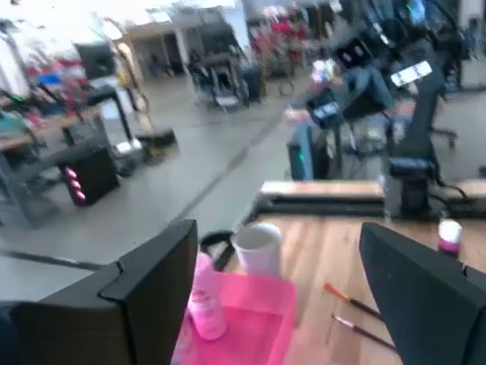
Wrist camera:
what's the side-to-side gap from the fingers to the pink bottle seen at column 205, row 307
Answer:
Left by 7.9 centimetres.
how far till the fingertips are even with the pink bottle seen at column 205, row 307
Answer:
~29.5 centimetres.
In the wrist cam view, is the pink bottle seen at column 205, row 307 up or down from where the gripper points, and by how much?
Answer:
Down by 27.8 centimetres.
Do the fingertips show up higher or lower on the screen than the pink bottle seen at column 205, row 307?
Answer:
Higher.
